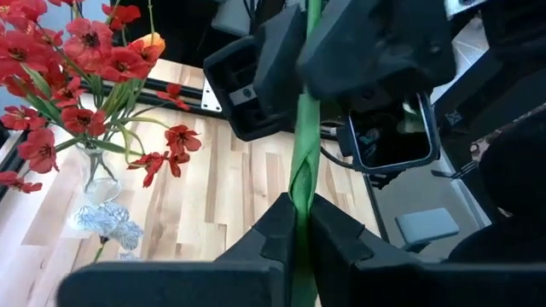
Depth of the long green stem located at (298,162) from the viewer? Measure in m. Leave out the unit.
=> 0.094
Depth of pixel (460,164) from the viewer? Measure in m. Leave out the unit.
=> 2.416
Depth of pixel (528,40) from the viewer? Measure in m. Leave out the unit.
=> 0.118
Depth of pixel (345,20) from the viewer? Measure in m. Leave out the unit.
=> 0.089
Depth of pixel (403,181) from the viewer? Measure in m. Leave out the unit.
=> 2.182
